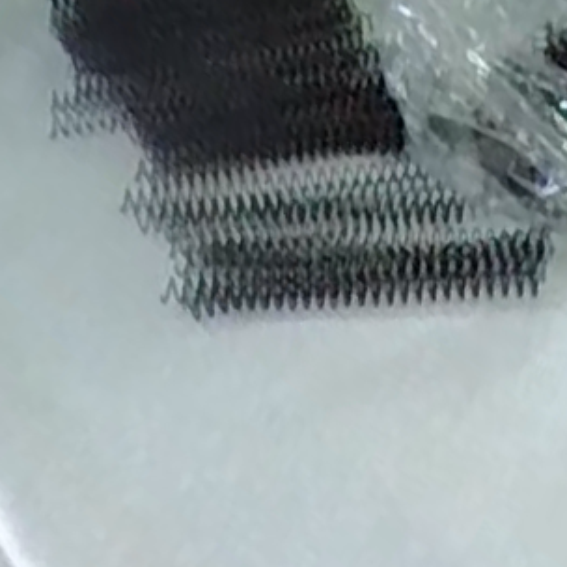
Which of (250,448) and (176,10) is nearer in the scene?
(250,448)

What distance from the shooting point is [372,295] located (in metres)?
0.53

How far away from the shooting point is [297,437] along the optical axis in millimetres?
468

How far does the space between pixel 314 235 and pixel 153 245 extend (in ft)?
0.25

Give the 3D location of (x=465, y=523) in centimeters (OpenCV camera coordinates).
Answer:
(6.8, 9.0, 43.9)

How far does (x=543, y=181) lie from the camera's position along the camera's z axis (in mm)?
448

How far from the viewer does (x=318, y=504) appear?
44.7 cm

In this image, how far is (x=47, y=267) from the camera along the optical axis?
1.652 ft

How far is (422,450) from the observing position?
46.2cm

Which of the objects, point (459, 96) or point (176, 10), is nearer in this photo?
point (459, 96)

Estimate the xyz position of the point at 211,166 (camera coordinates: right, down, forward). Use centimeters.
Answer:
(-3.7, -6.0, 58.8)

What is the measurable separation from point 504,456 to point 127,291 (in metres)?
0.18

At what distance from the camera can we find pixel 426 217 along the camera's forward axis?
21.88 inches

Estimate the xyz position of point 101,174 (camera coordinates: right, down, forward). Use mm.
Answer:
(-90, -54, 567)

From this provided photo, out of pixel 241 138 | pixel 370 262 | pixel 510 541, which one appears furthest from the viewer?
pixel 241 138

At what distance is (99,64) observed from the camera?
63.3 cm

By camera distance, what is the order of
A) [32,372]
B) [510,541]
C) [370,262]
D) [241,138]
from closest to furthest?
[510,541]
[32,372]
[370,262]
[241,138]

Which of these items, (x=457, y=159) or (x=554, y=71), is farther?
(x=457, y=159)

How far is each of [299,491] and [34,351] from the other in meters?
0.13

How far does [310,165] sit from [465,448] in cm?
19.1

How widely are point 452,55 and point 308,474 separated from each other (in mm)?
177

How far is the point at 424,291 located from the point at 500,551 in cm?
13.6

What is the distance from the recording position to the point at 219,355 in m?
0.50
